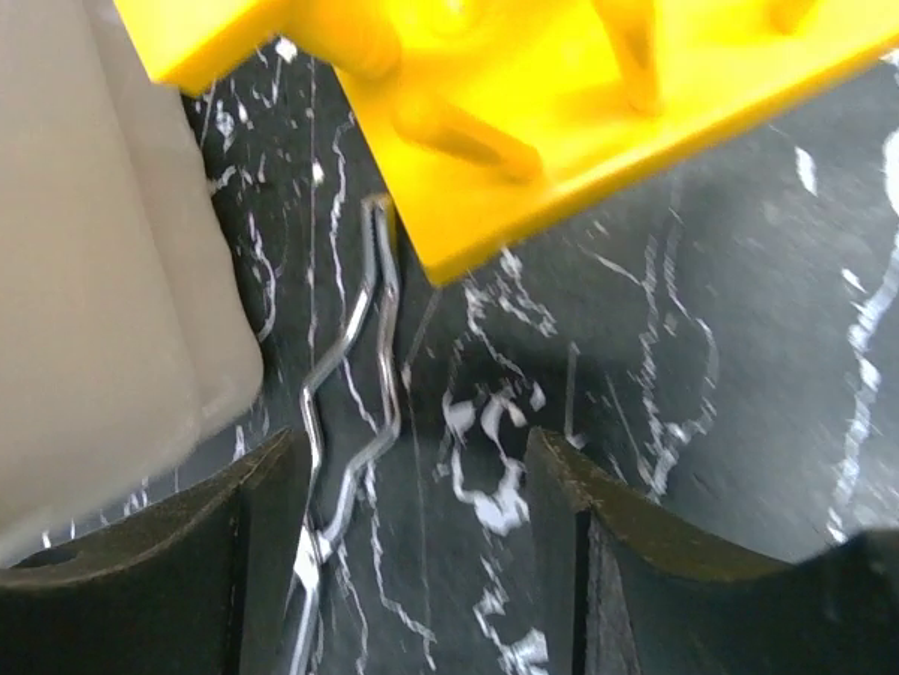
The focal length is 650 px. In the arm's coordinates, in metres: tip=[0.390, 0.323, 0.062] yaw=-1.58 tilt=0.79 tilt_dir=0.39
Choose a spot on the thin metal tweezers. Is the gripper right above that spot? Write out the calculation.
Thin metal tweezers: pixel (322, 539)
Where the gripper would land: (472, 405)
Offset right in the image ≈ -0.052 m
Offset up in the image ≈ -0.048 m
Image right, in the arm's axes = (cos(yaw), sin(yaw)) = (cos(-1.58), sin(-1.58)) = (-0.009, -1.000)
Image up, in the arm's axes = (-sin(yaw), cos(yaw)) = (1.000, -0.009)
Move = offset right × image right + offset up × image up = -0.052 × (-0.009, -1.000) + (-0.048) × (1.000, -0.009) = (-0.048, 0.052) m
Target = tip + move = (0.390, 0.323) + (-0.048, 0.052) = (0.342, 0.375) m
Length of the move = √((-0.048)² + 0.052²) = 0.071 m
Lined up (within 0.02 m)? 0.071 ≥ 0.02, so no
